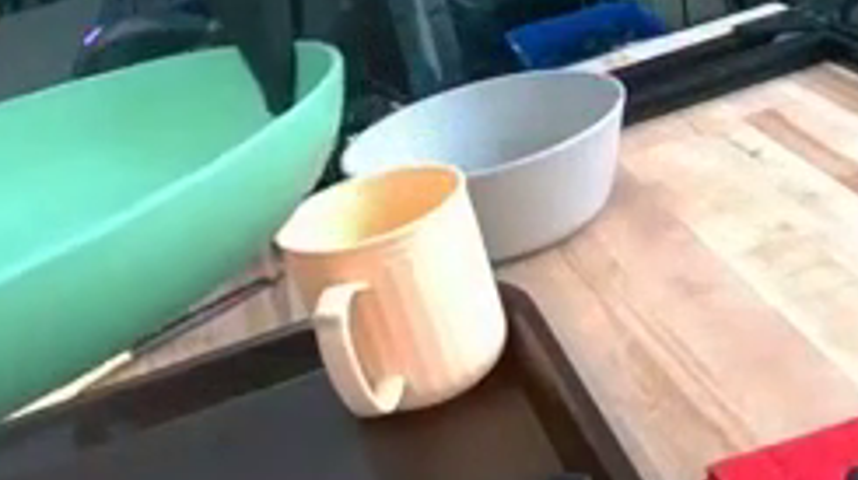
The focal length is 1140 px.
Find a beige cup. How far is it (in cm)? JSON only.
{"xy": [390, 271], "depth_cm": 47.0}
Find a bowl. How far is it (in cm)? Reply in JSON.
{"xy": [523, 110], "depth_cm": 72.0}
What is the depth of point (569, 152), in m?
0.607
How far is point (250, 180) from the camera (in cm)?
23.8
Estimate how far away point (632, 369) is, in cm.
51.2
